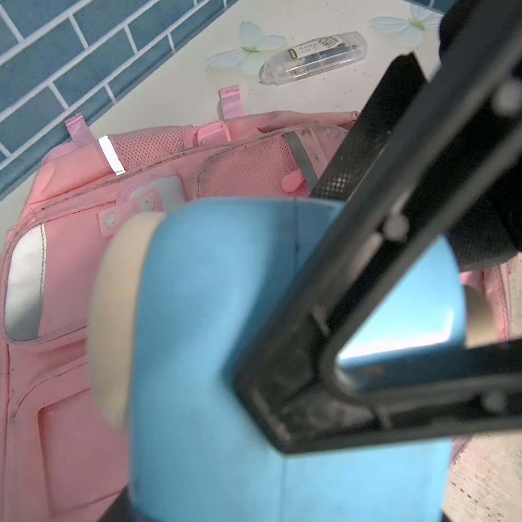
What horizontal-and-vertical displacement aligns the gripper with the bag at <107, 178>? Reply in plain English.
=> Approximately 159 mm to the left and 28 mm up.
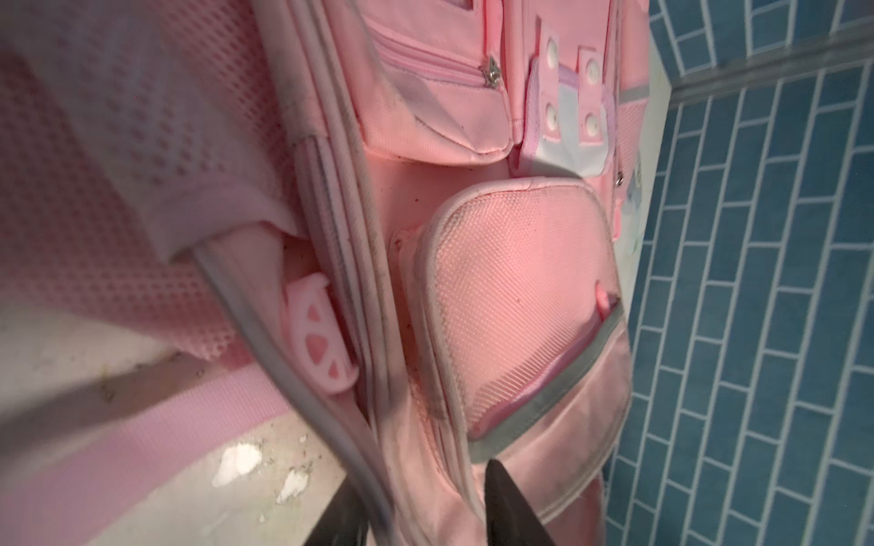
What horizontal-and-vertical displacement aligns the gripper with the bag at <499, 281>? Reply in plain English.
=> Approximately 36 mm to the right and 30 mm up.
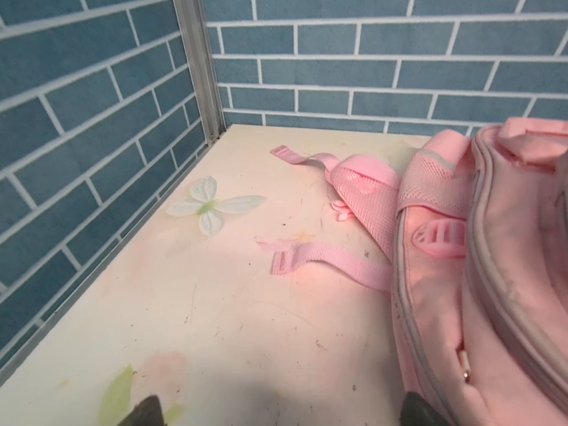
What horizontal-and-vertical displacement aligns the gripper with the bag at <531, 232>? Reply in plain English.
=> Approximately 148 mm to the right and 23 mm up.
